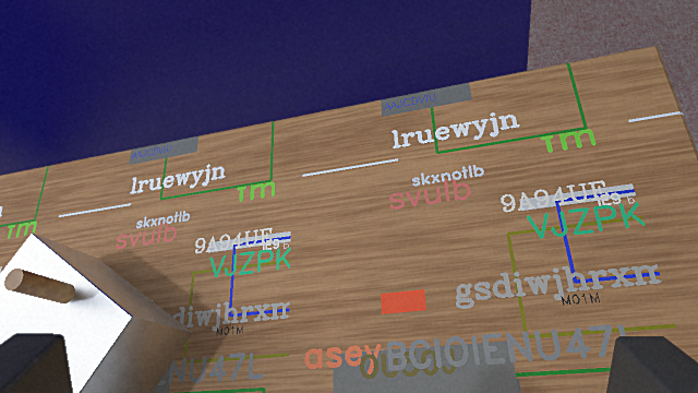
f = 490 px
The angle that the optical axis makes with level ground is 61°.
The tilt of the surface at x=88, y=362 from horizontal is 0°.
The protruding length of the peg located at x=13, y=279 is 0.026 m.
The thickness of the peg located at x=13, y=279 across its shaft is 0.009 m.
